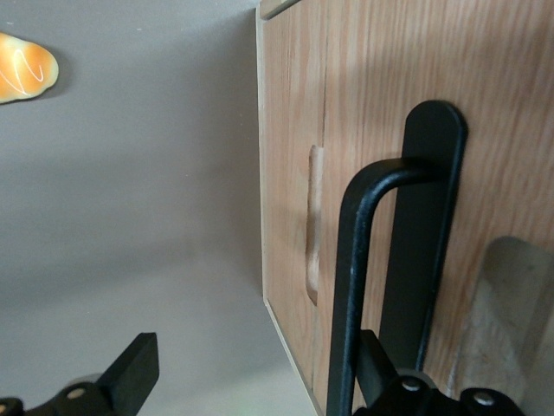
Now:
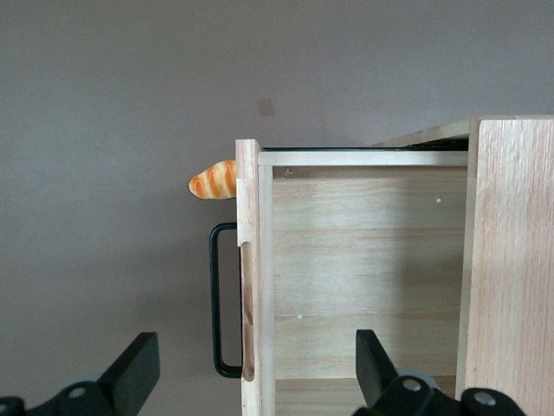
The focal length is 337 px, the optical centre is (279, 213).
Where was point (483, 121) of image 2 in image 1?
out of view
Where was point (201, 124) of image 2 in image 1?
out of view
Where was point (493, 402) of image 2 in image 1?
on the gripper
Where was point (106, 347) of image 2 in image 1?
out of view
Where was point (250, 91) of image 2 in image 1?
out of view
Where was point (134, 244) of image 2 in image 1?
out of view
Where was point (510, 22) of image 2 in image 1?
out of view
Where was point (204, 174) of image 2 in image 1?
out of view
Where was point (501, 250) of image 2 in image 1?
out of view
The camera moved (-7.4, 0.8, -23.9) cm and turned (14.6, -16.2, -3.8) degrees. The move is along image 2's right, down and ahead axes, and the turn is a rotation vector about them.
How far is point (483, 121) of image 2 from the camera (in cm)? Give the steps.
Match in image 1: out of view, so can't triangulate
Depth ~ 26.7 cm
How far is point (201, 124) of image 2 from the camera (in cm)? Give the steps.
Match in image 1: out of view, so can't triangulate
Depth ~ 58.1 cm
